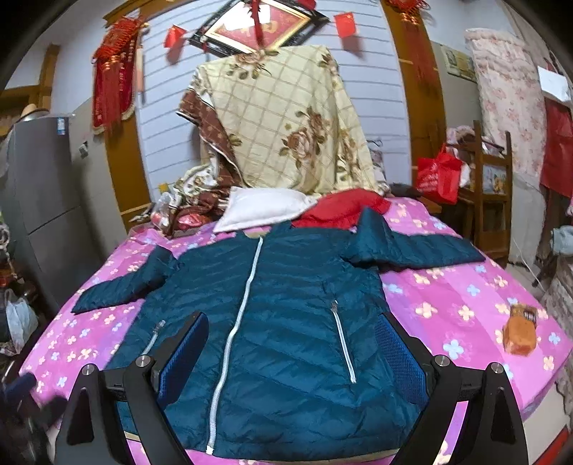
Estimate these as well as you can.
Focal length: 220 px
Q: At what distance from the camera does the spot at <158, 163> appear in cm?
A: 119.4 centimeters.
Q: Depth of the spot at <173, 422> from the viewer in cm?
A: 18.8 centimeters.
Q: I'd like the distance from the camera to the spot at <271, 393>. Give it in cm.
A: 23.4 centimeters.
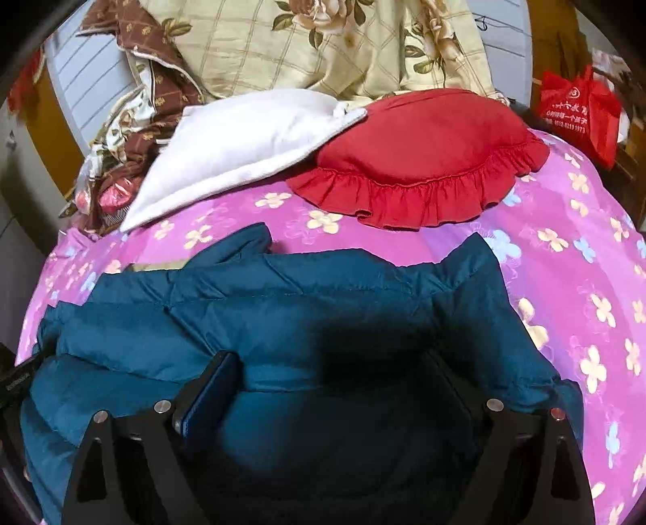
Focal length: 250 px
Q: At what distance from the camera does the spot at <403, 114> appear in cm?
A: 22.9 centimeters.
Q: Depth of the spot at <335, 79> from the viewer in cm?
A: 43.9 centimeters.
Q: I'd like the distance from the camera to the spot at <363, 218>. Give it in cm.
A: 23.9 centimeters.
